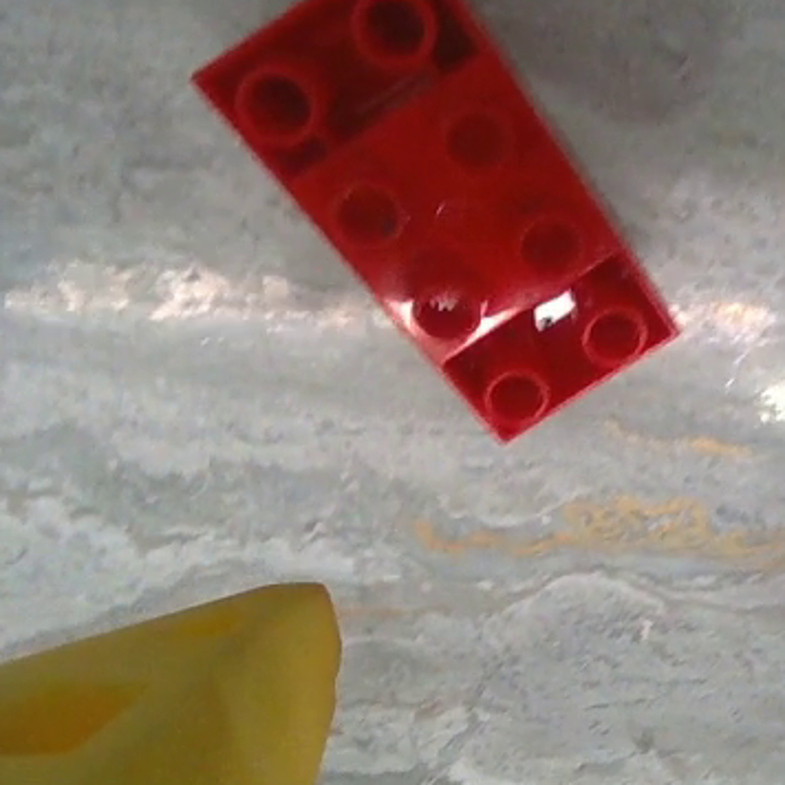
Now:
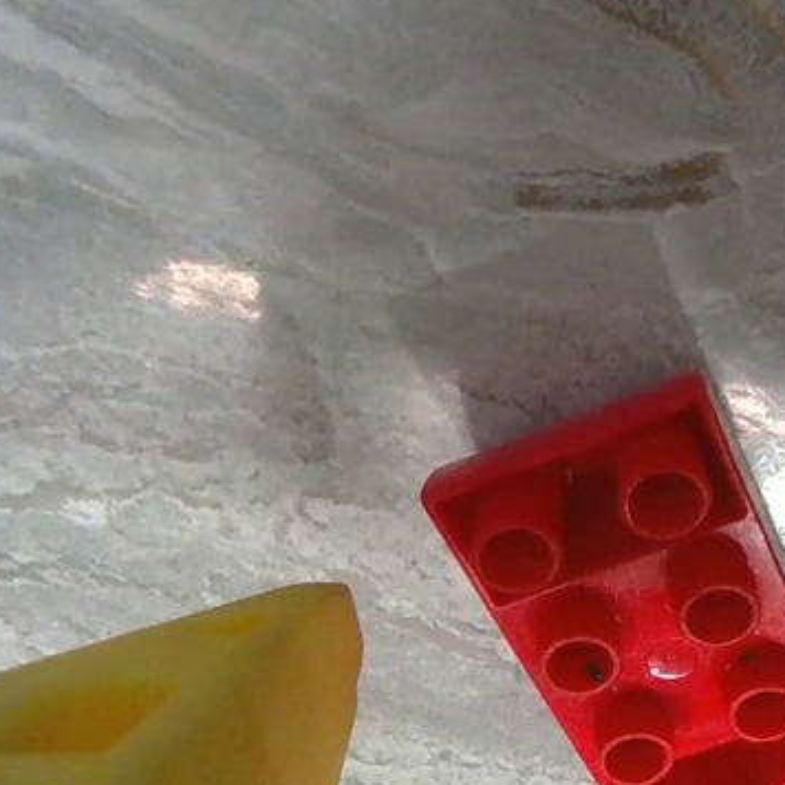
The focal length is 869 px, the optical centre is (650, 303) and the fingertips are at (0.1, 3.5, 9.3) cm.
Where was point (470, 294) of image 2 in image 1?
out of view
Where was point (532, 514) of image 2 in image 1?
[284, 66]
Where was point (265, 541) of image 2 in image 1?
[103, 223]
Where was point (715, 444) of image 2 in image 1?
out of view
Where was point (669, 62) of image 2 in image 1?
out of view
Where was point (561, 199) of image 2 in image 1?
out of view
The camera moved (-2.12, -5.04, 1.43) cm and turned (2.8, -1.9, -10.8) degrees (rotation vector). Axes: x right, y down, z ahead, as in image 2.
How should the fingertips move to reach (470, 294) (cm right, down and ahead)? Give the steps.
Same point in image 1: out of view, so can't triangulate
Depth ≈ 10.0 cm
Right of the camera = (x - centre x) × depth / focal length = (470 - 650) × 10.0 / 869 = -2.1 cm
Down from the camera = (y - centre y) × depth / focal length = (294 - 303) × 10.0 / 869 = -0.1 cm
Offset = (right, down, depth) - fingertips = (-2.1, -0.1, 10.0) - (0.1, 3.5, 9.3) = (-2.2, -3.6, 0.7) cm
Between the fingers? no
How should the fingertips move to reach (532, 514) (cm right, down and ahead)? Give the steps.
Same point in image 1: (284, 66)
Lens distortion: small
Without the rotation = (284, 66) rotated by (-2.8, 1.9, 10.8) degrees = (367, 54)
Disparity in y = 54 - 514 = -460 px
Pixels from centre = 54 - 303 = -249 px
Depth = (focal length × move down - pixels from centre × move ahead) / disparity = (869 × (-5.04) - (-249) × 1.43) / (-460) = (-4379.76 - (-356.07)) / (-460) = -4023.69 / (-460) = 8.7 cm
Right of the camera = (x - centre x) × depth / focal length = (532 - 650) × 8.7 / 869 = -1.2 cm
Down from the camera = (y - centre y) × depth / focal length = (514 - 303) × 8.7 / 869 = 2.1 cm
Offset = (right, down, depth) - fingertips = (-1.2, 2.1, 8.7) - (0.1, 3.5, 9.3) = (-1.3, -1.4, -0.6) cm
Between the fingers? maybe
